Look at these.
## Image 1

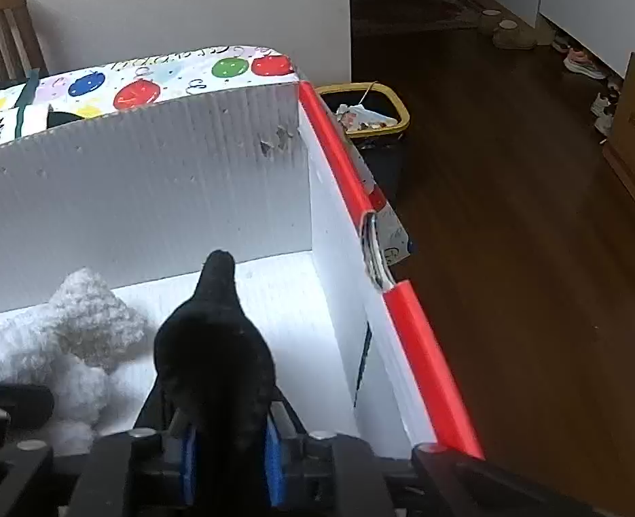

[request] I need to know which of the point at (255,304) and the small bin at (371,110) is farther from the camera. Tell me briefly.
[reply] The small bin at (371,110), by depth.
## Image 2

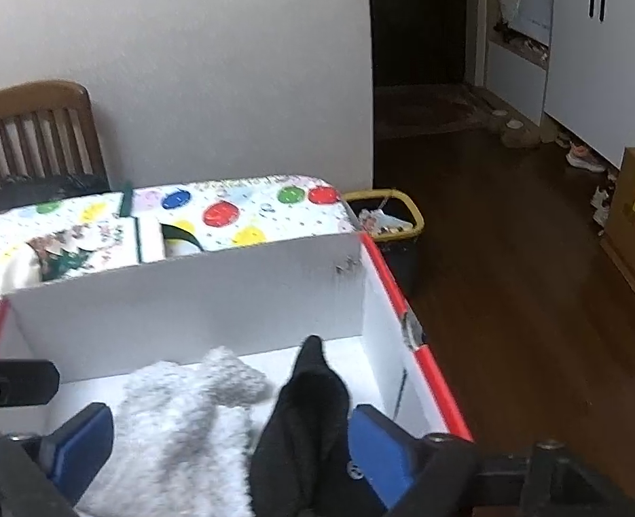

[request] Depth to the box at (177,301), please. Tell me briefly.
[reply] I'd say 0.366 m.
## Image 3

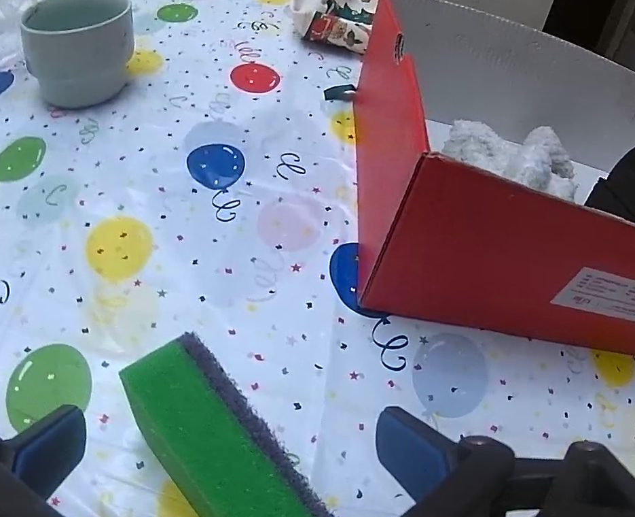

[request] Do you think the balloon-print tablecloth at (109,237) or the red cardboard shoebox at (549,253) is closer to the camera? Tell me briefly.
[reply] Going with the red cardboard shoebox.
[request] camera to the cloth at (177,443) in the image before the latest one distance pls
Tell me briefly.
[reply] I'd say 0.309 m.
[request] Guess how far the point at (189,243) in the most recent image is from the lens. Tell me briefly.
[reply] I'd say 0.282 m.
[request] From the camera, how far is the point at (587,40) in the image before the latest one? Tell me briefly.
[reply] The depth is 1.858 m.
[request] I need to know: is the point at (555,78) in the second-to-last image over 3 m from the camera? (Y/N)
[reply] N
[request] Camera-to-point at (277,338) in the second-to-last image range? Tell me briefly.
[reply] Depth: 0.407 m.
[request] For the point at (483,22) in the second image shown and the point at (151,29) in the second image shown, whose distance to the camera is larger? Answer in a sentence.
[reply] The point at (483,22) in the second image shown lies farther out.
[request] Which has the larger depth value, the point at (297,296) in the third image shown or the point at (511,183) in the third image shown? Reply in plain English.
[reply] The point at (297,296) in the third image shown, I'd say.
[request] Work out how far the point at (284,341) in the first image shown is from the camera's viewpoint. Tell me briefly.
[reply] Approximately 0.248 m.
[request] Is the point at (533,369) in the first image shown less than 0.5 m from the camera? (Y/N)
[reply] N
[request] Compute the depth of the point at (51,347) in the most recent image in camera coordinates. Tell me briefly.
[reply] 0.224 m or so.
